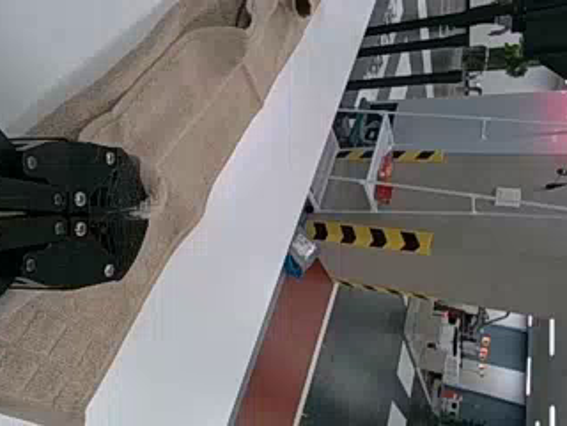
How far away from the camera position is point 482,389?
12322 mm

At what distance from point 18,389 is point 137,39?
31.4 cm

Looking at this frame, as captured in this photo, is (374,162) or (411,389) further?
(411,389)

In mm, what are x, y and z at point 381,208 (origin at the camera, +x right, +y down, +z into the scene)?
(618, -29, 2436)

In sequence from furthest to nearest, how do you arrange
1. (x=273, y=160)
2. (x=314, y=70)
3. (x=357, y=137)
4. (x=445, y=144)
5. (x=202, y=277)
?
(x=357, y=137)
(x=445, y=144)
(x=314, y=70)
(x=273, y=160)
(x=202, y=277)

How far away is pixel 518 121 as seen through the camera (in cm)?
215.9

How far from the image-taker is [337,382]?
3522 mm

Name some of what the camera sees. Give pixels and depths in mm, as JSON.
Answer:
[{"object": "towel", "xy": [197, 134], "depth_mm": 420}]

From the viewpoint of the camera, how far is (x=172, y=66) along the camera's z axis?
380 mm

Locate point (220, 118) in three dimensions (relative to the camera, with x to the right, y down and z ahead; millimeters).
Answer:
(-73, -110, 445)

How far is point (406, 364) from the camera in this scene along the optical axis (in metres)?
6.985

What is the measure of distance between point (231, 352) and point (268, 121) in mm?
324

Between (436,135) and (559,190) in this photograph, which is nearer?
(559,190)

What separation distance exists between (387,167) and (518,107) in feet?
3.384

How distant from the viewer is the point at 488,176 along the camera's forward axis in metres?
2.289

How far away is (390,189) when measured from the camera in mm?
2298

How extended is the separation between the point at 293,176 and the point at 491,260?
186.6 centimetres

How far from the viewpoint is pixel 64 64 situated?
0.998 feet
